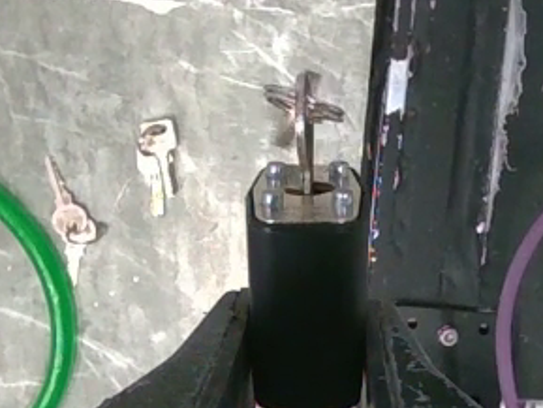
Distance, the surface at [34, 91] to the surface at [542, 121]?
That's roughly 27 cm.
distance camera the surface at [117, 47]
The camera is 44 cm from the surface at [117, 47].
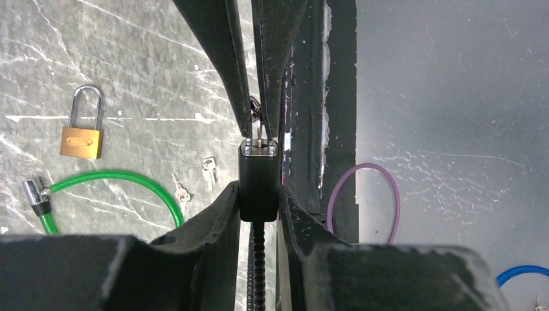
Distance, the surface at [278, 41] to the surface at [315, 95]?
That's roughly 38 cm.
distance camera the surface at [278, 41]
The camera is 9 cm from the surface at [278, 41].
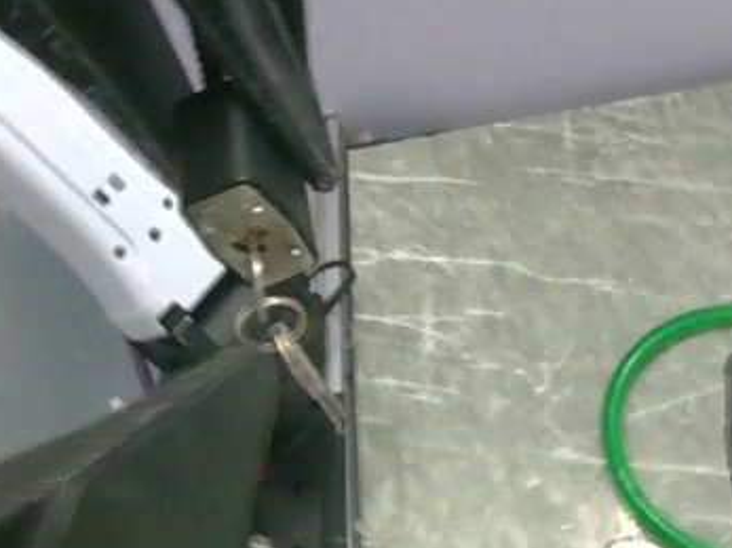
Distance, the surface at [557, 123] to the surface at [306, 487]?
That's roughly 36 cm.
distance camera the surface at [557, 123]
The camera is 73 cm from the surface at [557, 123].
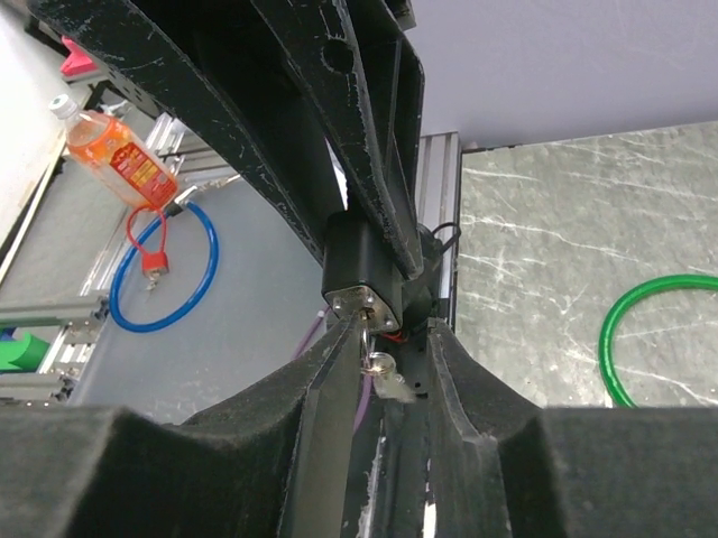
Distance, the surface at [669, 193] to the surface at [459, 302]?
That's roughly 28 cm.
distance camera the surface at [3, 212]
The camera is 252 cm from the surface at [3, 212].
